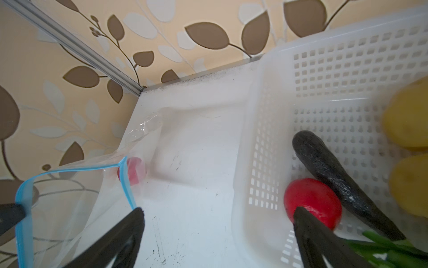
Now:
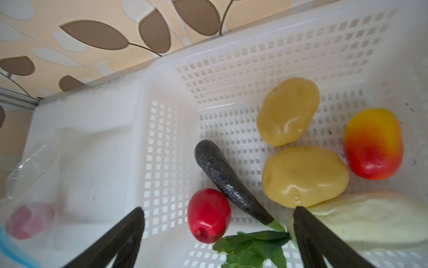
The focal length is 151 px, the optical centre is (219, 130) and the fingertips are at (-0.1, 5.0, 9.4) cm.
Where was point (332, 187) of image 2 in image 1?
out of view
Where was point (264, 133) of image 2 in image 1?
[396, 131]
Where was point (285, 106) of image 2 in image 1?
out of view
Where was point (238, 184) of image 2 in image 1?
[353, 182]
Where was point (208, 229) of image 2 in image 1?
[319, 218]
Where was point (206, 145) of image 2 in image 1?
[309, 135]
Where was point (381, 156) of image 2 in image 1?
out of view
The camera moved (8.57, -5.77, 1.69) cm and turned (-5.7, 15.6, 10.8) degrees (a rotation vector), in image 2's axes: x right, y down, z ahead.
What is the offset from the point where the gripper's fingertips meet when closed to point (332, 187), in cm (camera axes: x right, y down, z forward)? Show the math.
Same point in image 1: out of view, so can't triangulate
Estimated depth ≈ 15.7 cm
Right of the camera ≈ 11.7 cm
Down from the camera ≈ 5.6 cm
From the fingertips = (right, down, depth) − fingertips = (11.7, 5.6, 15.7) − (-0.1, 5.0, 9.4) = (11.8, 0.6, 6.3) cm
If I closed now, would that point be between the fingertips? no
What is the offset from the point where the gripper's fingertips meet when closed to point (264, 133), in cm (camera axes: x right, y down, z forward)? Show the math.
Same point in image 1: (396, 131)
Lens distortion: small
With the camera's turn undone = (396, 131) rotated by (5.7, -15.6, -10.8) degrees = (319, 94)
Disparity in x = 319 − 264 = 55 px
Pixels from centre = 319 − 219 = 100 px
Depth = (focal length × move right − pixels from centre × move ahead) ÷ disparity = (151 × 8.57 − 100 × 1.69) ÷ 55 = (1294.07 − 169) ÷ 55 = 1125.07 ÷ 55 = 20.5 cm
Right of the camera ≈ 6.2 cm
Down from the camera ≈ 0.5 cm
From the fingertips = (right, down, depth) − fingertips = (6.2, 0.5, 20.5) − (-0.1, 5.0, 9.4) = (6.3, -4.5, 11.1) cm
If I closed now, would that point be between the fingertips? no
